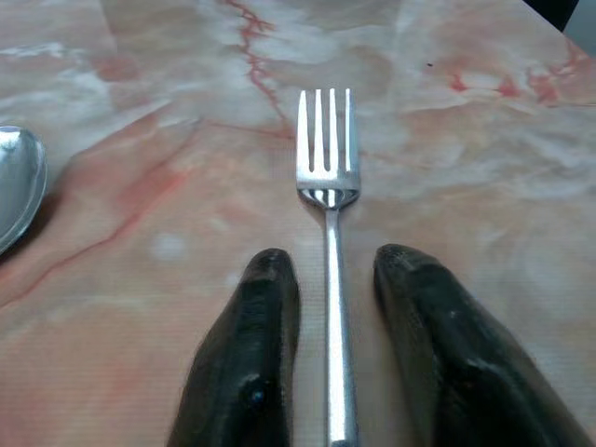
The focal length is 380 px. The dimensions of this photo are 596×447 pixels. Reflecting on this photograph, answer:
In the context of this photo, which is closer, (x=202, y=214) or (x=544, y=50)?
(x=202, y=214)

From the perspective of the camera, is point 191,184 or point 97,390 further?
point 191,184

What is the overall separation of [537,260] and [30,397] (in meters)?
0.146

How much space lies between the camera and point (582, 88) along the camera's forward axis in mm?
184

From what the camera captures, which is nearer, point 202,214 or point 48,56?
point 202,214

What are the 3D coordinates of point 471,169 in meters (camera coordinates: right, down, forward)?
(0.068, -0.020, 0.145)

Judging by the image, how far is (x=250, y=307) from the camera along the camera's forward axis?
0.073 m

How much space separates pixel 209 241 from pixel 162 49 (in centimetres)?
16.1

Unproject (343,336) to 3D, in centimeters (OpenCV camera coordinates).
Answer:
(1.1, 2.9, 9.3)

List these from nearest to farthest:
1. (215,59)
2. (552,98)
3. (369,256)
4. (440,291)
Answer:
1. (440,291)
2. (369,256)
3. (552,98)
4. (215,59)

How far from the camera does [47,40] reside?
0.796 ft

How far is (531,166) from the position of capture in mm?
146

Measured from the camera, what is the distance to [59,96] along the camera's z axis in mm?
193

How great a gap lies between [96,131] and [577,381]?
195 mm

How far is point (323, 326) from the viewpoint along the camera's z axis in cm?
9.9

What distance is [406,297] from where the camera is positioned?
77 mm

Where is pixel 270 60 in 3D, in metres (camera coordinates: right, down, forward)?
(-0.015, -0.092, 0.214)

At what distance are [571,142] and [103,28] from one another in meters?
0.281

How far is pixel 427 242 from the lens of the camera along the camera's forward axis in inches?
4.78

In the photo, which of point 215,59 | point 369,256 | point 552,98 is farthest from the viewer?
point 215,59

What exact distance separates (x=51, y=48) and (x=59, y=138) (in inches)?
4.24

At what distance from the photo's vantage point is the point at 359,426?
82mm

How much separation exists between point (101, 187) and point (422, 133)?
132mm
